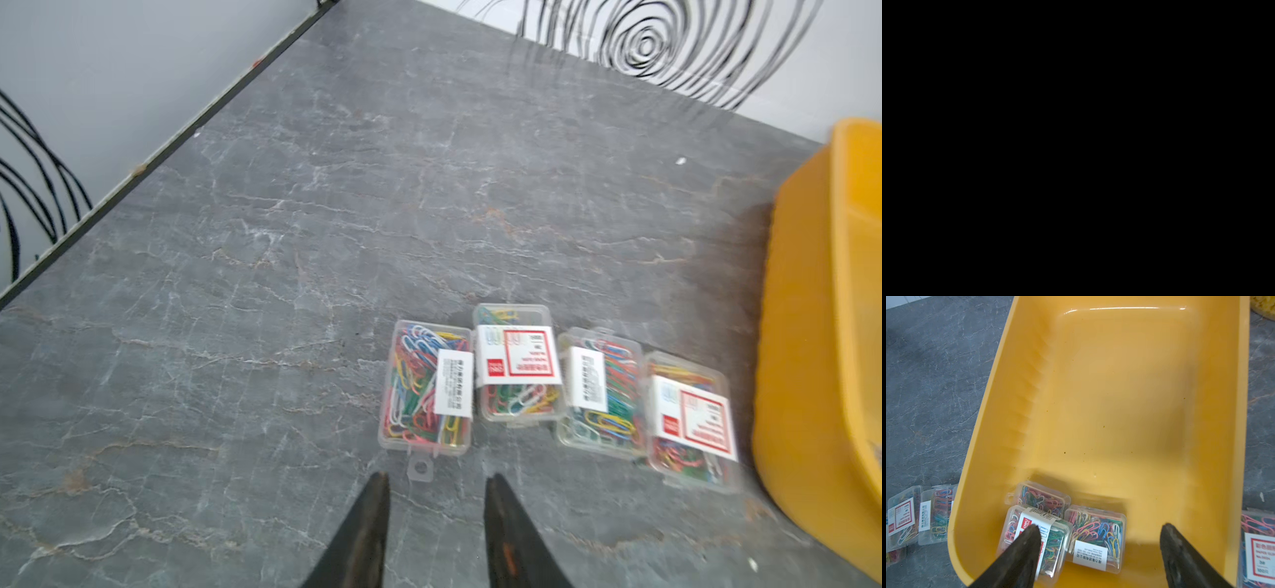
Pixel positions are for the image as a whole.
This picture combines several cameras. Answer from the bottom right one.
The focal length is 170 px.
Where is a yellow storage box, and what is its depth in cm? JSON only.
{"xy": [1125, 402], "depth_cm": 22.4}
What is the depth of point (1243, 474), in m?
0.126
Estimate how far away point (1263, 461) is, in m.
0.184
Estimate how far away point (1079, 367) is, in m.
0.247
